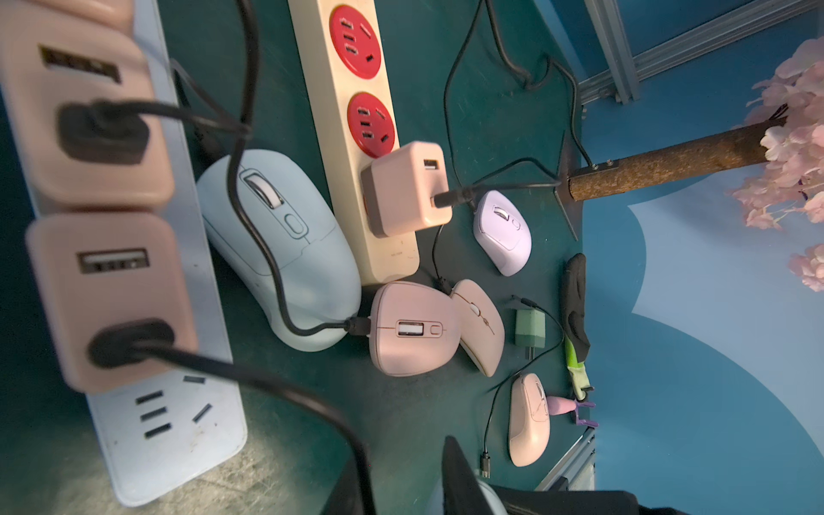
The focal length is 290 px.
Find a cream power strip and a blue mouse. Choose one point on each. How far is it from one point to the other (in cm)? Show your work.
Cream power strip: at (336, 29), depth ≈ 16.0 cm
Blue mouse: at (287, 210), depth ≈ 14.0 cm
Gap in the image plane ≈ 10.0 cm
Depth gap = 16.0 − 14.0 = 2.0 cm
Straight-line distance = √(gap in the image plane² + depth gap²) = √(10.0² + 2.0²) = 10.2 cm
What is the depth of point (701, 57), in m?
0.530
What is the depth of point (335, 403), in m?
0.191
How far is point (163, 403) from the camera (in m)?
0.111
